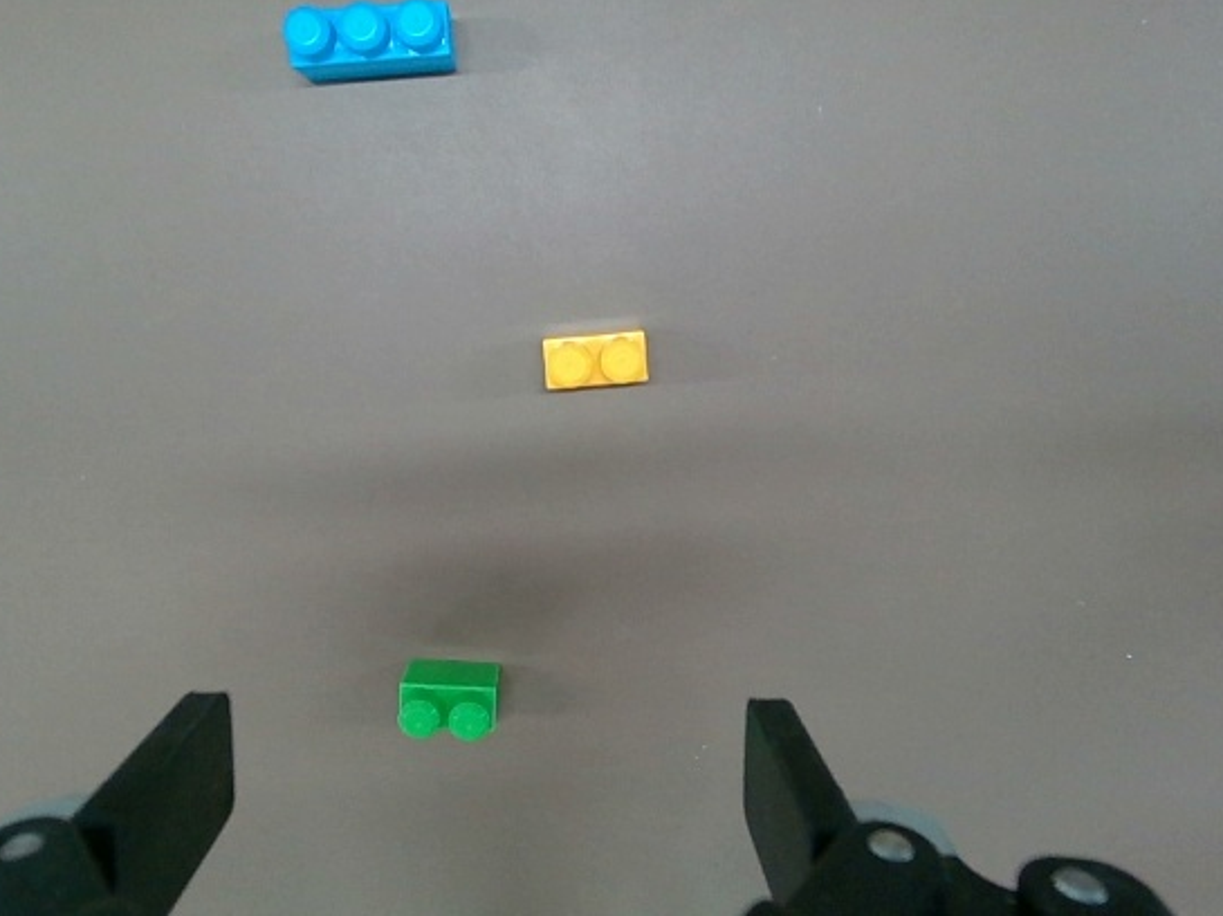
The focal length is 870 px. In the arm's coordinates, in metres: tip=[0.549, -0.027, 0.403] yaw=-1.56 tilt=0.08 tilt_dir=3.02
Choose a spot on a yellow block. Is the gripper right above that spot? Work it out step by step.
Yellow block: pixel (609, 360)
Going straight down, the gripper lands at: (538, 379)
Gap right in the image: about 0.043 m
Gap up in the image: about 0.017 m
Image right, in the arm's axes = (cos(yaw), sin(yaw)) = (cos(-1.56), sin(-1.56)) = (0.011, -1.000)
Image up, in the arm's axes = (-sin(yaw), cos(yaw)) = (1.000, 0.011)
Move = gap right * image right + gap up * image up = 0.043 * (0.011, -1.000) + 0.017 * (1.000, 0.011) = (0.017, -0.043) m
New position = tip + move = (0.549, -0.027) + (0.017, -0.043) = (0.566, -0.070) m
Distance to move = sqrt(0.017^2 + (-0.043)^2) = 0.046 m
Lined up (within 0.02 m)? 0.046 >= 0.02, so no
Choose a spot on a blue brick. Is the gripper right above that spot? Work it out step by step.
Blue brick: pixel (353, 41)
Going straight down, the gripper lands at: (538, 379)
Gap right in the image: about -0.100 m
Gap up in the image: about 0.203 m
Image right, in the arm's axes = (cos(yaw), sin(yaw)) = (cos(-1.56), sin(-1.56)) = (0.011, -1.000)
Image up, in the arm's axes = (-sin(yaw), cos(yaw)) = (1.000, 0.011)
Move = gap right * image right + gap up * image up = -0.100 * (0.011, -1.000) + 0.203 * (1.000, 0.011) = (0.202, 0.102) m
New position = tip + move = (0.549, -0.027) + (0.202, 0.102) = (0.751, 0.075) m
Distance to move = sqrt(0.202^2 + 0.102^2) = 0.226 m
Lined up (within 0.02 m)? 0.226 >= 0.02, so no
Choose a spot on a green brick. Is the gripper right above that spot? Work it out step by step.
Green brick: pixel (443, 692)
Going straight down, the gripper lands at: (538, 379)
Gap right in the image: about -0.065 m
Gap up in the image: about -0.196 m
Image right, in the arm's axes = (cos(yaw), sin(yaw)) = (cos(-1.56), sin(-1.56)) = (0.011, -1.000)
Image up, in the arm's axes = (-sin(yaw), cos(yaw)) = (1.000, 0.011)
Move = gap right * image right + gap up * image up = -0.065 * (0.011, -1.000) + (-0.196) * (1.000, 0.011) = (-0.197, 0.063) m
New position = tip + move = (0.549, -0.027) + (-0.197, 0.063) = (0.352, 0.036) m
Distance to move = sqrt((-0.197)^2 + 0.063^2) = 0.207 m
Lined up (within 0.02 m)? 0.207 >= 0.02, so no
